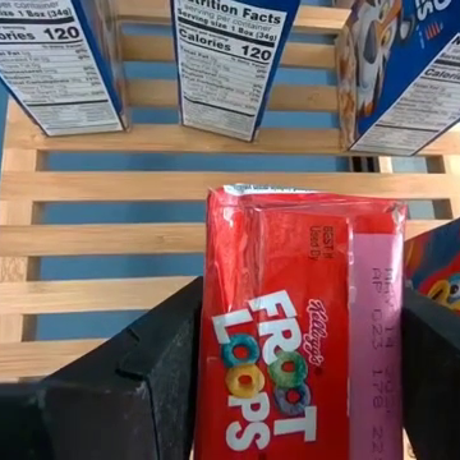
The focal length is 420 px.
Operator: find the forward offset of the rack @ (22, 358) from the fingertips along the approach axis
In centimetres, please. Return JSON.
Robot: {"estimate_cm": 6.2}
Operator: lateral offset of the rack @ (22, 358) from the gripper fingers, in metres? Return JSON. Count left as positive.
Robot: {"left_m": 0.122}
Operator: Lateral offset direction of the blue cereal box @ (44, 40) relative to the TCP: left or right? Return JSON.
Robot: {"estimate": "left"}
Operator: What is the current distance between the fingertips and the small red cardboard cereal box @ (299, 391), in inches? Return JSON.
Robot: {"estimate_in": 1.2}
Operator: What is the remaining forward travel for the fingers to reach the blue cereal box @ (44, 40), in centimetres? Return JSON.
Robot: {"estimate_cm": 5.8}
